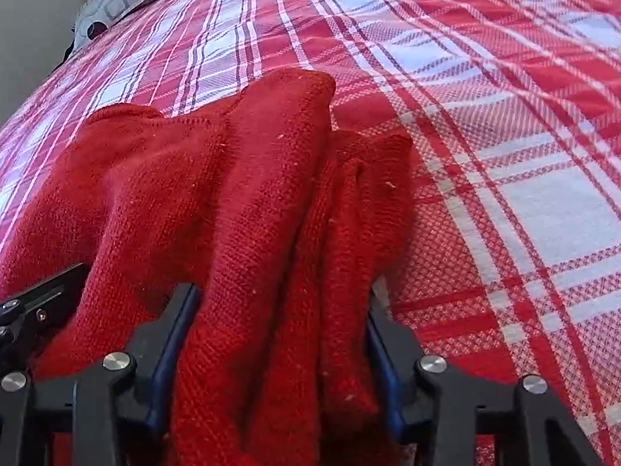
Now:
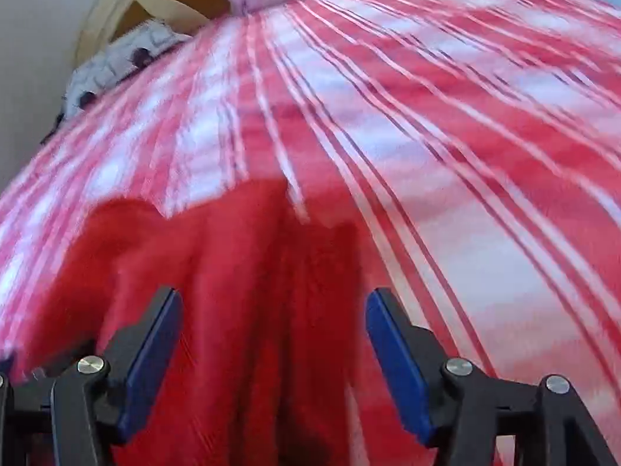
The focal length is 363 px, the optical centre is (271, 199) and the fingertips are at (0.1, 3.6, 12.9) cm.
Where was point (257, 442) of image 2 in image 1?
[285, 408]
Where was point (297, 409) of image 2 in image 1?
[336, 366]
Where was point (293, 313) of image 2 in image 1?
[336, 240]
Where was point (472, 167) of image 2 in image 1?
[530, 91]
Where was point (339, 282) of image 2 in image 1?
[391, 206]
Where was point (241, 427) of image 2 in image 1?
[263, 388]
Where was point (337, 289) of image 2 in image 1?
[390, 215]
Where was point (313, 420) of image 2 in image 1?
[351, 382]
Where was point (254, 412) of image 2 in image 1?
[282, 370]
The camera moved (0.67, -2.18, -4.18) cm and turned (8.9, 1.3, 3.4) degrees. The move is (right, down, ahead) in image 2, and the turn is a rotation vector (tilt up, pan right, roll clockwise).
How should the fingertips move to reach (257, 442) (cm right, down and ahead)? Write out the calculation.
In image 1: (285, 408)
Lens distortion: too large to triangulate
Depth by eye ≈ 11.1 cm
Right of the camera ≈ -0.5 cm
Down from the camera ≈ 8.9 cm
From the fingertips = (right, down, depth) - fingertips = (-0.5, 8.9, 11.1) - (0.1, 3.6, 12.9) = (-0.6, 5.3, -1.8) cm
Is that point where the fingertips would close? no
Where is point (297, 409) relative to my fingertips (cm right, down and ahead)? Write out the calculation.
In image 1: (336, 366)
Lens distortion: significant, but it mostly cancels in the depth
Corrected for the turn = (336, 366) rotated by (-8.9, -1.3, -3.4) degrees = (345, 435)
Disparity in x = 345 - 297 = 48 px
Pixels from centre = 345 - 271 = 74 px
Depth = (focal length * move right - pixels from centre * move ahead) / disparity = (363 * 0.67 - 74 * (-4.18)) / 48 = (243.21 - (-309.32)) / 48 = 552.53 / 48 = 11.5 cm
Right of the camera ≈ 0.9 cm
Down from the camera ≈ 7.6 cm
From the fingertips = (right, down, depth) - fingertips = (0.9, 7.6, 11.5) - (0.1, 3.6, 12.9) = (0.8, 4.0, -1.4) cm
Is that point where the fingertips would close? no
